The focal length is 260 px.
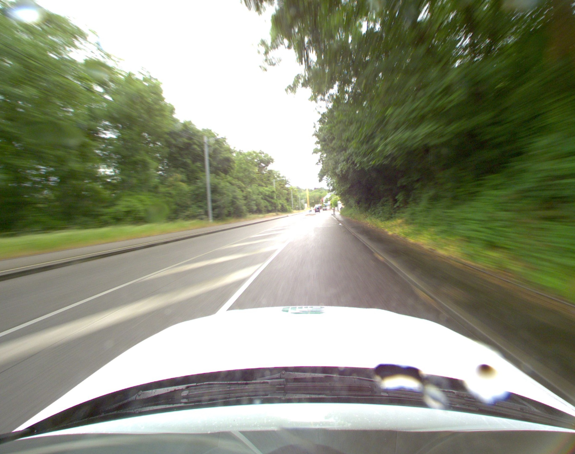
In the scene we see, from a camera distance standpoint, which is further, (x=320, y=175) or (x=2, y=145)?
(x=320, y=175)

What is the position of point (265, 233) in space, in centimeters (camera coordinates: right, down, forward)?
(-134, 35, 1682)

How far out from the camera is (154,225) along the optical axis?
1821 cm

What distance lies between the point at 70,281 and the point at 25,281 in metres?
1.13

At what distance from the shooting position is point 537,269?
157 inches

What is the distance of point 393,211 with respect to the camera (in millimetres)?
17689

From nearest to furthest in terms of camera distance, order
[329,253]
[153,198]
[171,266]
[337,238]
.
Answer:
[171,266] → [329,253] → [337,238] → [153,198]

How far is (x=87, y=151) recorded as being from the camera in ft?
58.7

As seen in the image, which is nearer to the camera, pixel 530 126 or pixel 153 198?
pixel 530 126

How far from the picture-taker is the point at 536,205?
17.0 feet

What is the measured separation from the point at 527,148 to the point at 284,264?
578 cm

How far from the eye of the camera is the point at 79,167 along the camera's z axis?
53.4 ft

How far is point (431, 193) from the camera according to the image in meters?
11.0

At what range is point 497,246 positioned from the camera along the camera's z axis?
5486mm

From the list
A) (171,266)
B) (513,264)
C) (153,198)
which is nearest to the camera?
(513,264)

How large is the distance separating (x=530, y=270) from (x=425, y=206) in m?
7.52

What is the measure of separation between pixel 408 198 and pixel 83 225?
2056cm

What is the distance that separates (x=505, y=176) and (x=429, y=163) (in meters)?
3.59

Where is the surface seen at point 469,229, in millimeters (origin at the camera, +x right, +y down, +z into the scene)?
(4556, 71, 6355)

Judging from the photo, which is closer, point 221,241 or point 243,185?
point 221,241

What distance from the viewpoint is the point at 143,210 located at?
2021cm

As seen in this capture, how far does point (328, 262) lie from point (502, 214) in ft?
13.8

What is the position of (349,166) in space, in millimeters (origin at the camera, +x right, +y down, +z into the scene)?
(4344, -4149, 17685)
